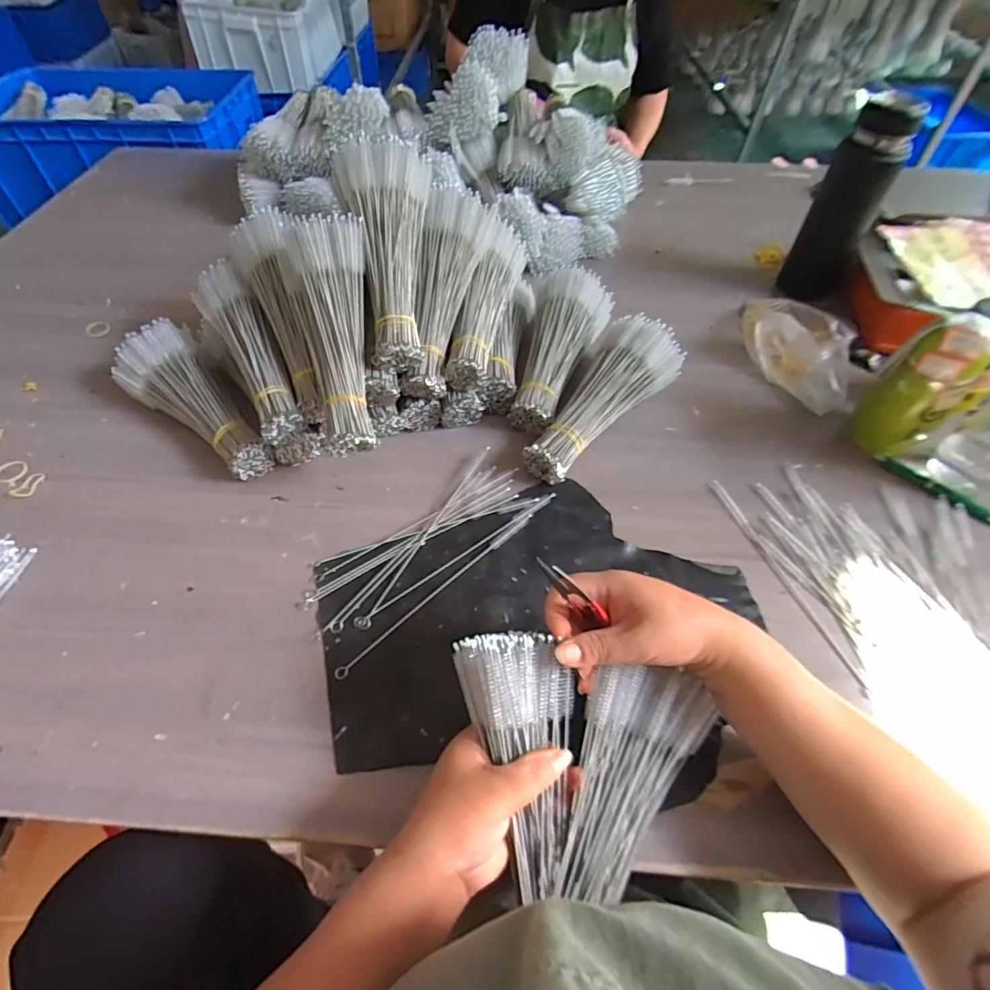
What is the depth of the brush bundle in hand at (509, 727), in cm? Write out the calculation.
Edge pixels: (477, 634), (552, 897)
Real size ≈ 18.7 cm
Size in pixels = √((552 − 477)² + (897 − 634)²) = 273 px
Focal length ≈ 510 px
Depth = focal length × real size / size in pixels = 510 × 18.7 / 273 = 34.9 cm
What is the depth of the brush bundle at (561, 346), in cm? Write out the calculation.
Edge pixels: (579, 267), (542, 430)
Real size ≈ 20.6 cm
Size in pixels = √((579 − 542)² + (430 − 267)²) = 167 px
Depth = focal length × real size / size in pixels = 510 × 20.6 / 167 = 62.9 cm
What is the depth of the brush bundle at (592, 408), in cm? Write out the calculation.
Edge pixels: (523, 463), (670, 328)
Real size ≈ 22.7 cm
Size in pixels = √((670 − 523)² + (463 − 328)²) = 200 px
Depth = focal length × real size / size in pixels = 510 × 22.7 / 200 = 57.9 cm
